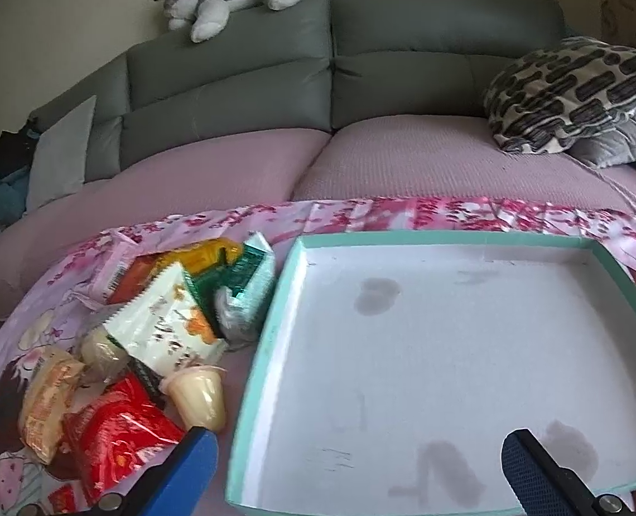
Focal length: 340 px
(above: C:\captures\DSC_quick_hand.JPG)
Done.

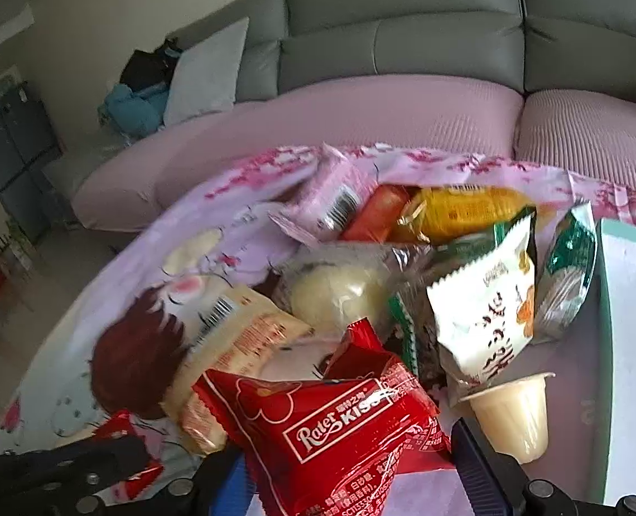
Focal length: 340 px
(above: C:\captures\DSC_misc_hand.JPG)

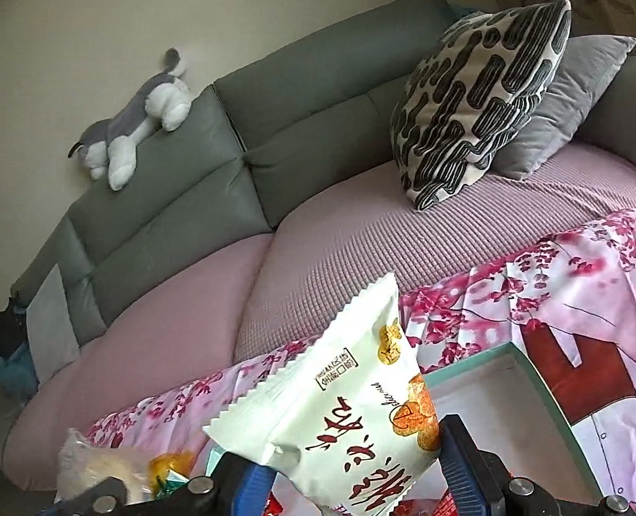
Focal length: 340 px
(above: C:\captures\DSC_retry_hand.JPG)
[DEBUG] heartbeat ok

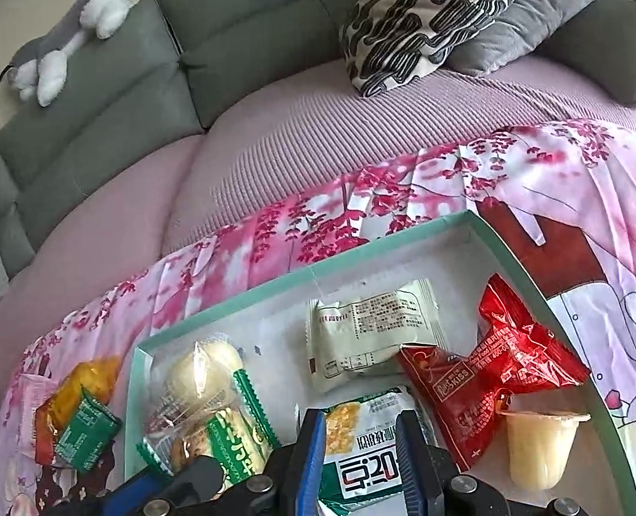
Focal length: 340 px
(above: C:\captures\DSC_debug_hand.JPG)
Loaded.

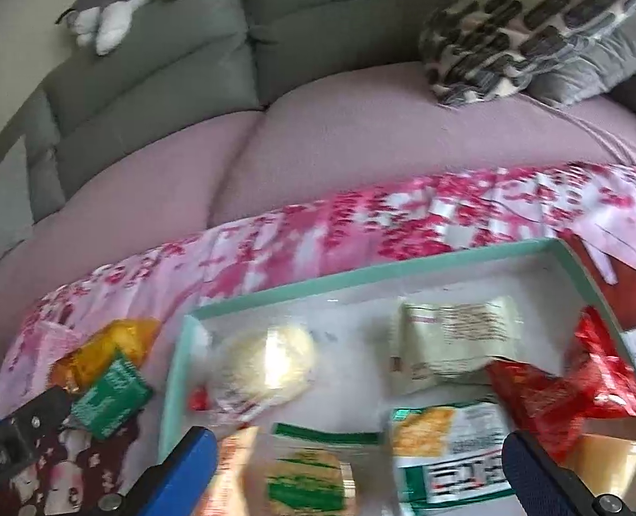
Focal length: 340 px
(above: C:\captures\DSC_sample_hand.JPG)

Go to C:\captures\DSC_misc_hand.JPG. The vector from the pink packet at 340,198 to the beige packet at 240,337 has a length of 6 inches.
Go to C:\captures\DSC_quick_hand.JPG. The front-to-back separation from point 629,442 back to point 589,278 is 5 inches.
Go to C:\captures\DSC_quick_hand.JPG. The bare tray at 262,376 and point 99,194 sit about 34 inches from each other.
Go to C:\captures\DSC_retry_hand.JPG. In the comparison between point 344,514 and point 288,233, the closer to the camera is point 344,514.
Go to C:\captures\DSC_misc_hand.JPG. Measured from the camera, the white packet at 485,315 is 5 inches away.
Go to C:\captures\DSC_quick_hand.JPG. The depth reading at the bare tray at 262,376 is 8 inches.
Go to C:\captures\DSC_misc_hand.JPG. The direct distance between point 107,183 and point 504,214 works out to 47 inches.
